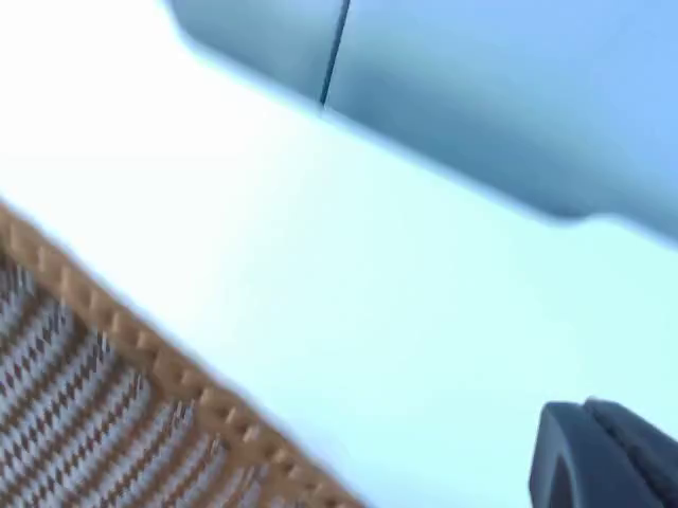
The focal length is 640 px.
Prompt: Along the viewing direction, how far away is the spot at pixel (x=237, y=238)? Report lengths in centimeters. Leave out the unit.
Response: 51.2

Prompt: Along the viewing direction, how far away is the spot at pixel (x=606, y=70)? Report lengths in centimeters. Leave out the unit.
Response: 47.2

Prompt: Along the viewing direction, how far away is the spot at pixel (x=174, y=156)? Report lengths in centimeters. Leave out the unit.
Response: 52.5

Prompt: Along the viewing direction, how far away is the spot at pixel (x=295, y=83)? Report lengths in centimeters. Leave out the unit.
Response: 62.4

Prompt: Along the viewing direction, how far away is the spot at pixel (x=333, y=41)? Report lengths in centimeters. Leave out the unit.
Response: 55.7

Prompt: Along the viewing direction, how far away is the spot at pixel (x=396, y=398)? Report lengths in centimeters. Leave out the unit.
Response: 49.0

